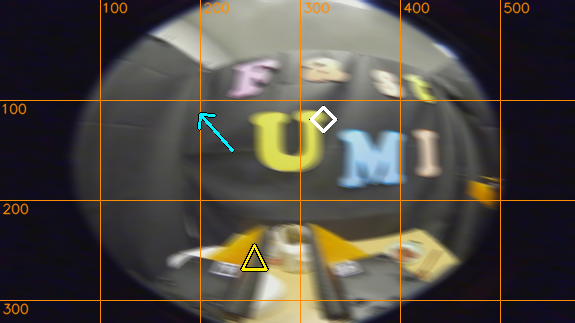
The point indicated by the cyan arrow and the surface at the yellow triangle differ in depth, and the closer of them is the surface at the yellow triangle.
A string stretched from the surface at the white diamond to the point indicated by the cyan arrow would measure seventy-nine centimetres.
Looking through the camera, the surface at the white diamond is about sixty-six centimetres away.
